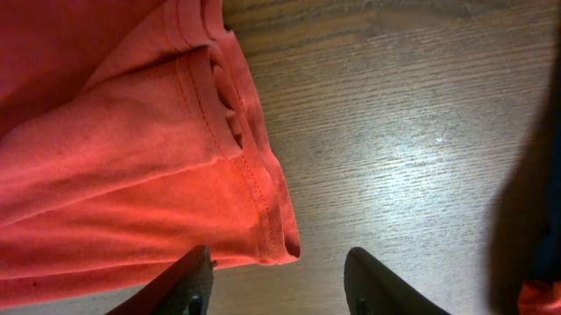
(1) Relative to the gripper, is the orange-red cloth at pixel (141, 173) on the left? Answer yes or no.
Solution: yes
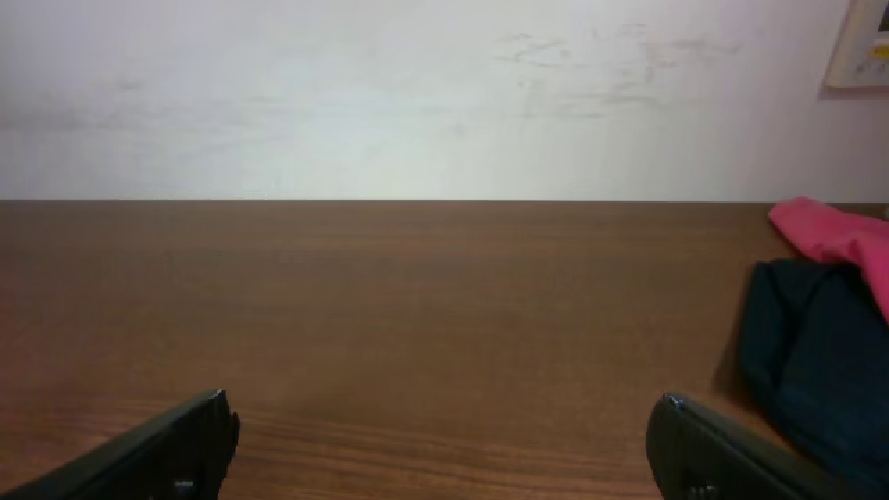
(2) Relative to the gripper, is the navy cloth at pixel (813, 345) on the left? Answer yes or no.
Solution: no
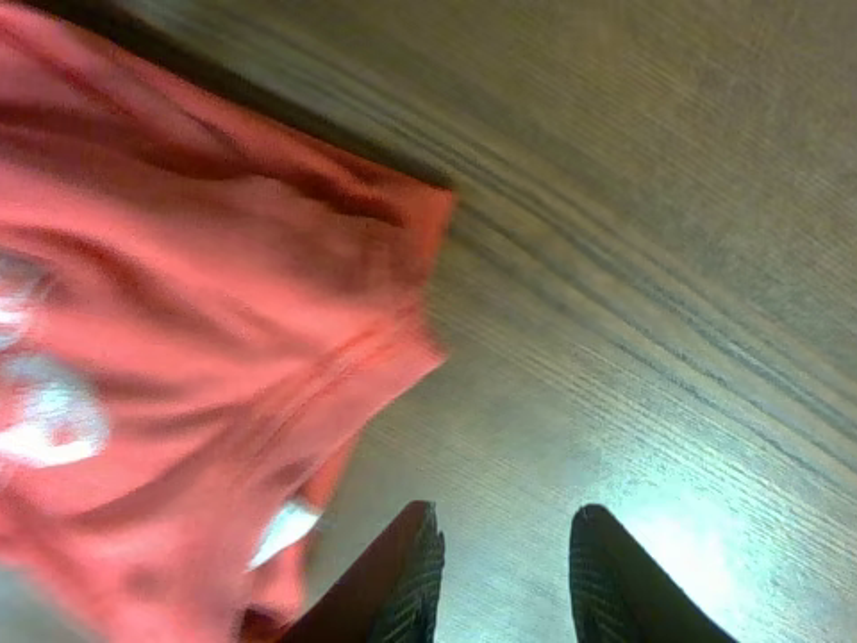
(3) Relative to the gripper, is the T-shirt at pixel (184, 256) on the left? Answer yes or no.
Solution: yes
